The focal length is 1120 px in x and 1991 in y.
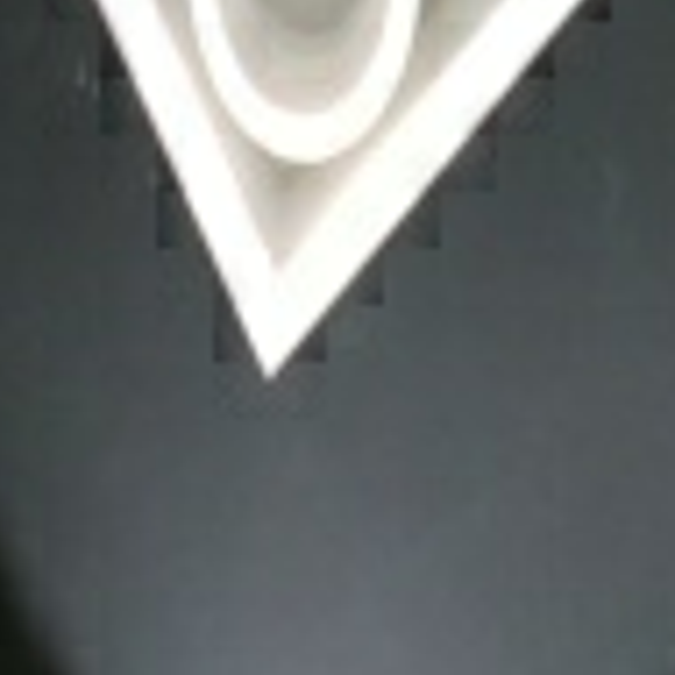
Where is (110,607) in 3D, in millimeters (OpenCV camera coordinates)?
(-40, 26, 200)

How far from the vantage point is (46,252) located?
18.9 cm

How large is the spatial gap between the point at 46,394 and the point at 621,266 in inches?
3.88

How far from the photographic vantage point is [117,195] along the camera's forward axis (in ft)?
0.614

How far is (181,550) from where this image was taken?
0.199m

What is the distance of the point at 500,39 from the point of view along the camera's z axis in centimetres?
15.2

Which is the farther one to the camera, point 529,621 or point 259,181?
point 529,621

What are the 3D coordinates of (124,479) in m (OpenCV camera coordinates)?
(-0.037, 0.014, 0.196)

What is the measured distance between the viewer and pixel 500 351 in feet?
0.630

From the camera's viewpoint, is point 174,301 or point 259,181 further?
point 174,301

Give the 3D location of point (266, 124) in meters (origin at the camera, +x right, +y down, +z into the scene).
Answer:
(-0.010, -0.016, 0.154)

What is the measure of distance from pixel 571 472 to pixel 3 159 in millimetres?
101

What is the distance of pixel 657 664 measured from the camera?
203mm

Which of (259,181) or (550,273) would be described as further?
(550,273)

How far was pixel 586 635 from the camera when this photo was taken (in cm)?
20.2

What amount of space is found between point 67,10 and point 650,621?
117 mm

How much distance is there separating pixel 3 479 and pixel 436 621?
0.251 feet

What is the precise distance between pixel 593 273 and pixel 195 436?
0.070m

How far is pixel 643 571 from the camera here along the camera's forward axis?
20.0 cm

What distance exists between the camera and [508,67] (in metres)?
0.153
